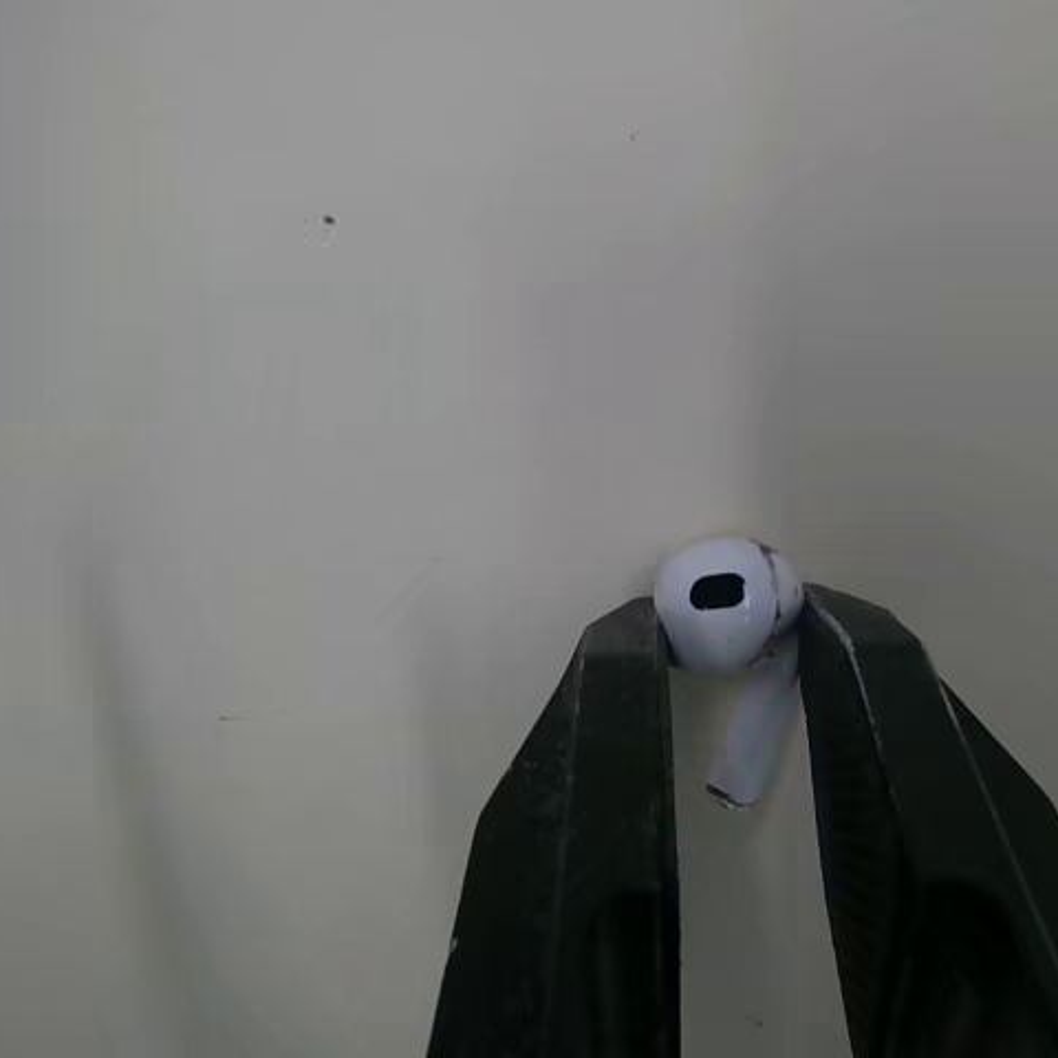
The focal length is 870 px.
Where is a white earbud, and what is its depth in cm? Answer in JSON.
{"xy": [728, 596], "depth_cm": 9.2}
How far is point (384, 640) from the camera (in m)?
0.103
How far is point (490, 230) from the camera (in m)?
0.095
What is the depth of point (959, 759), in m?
0.067
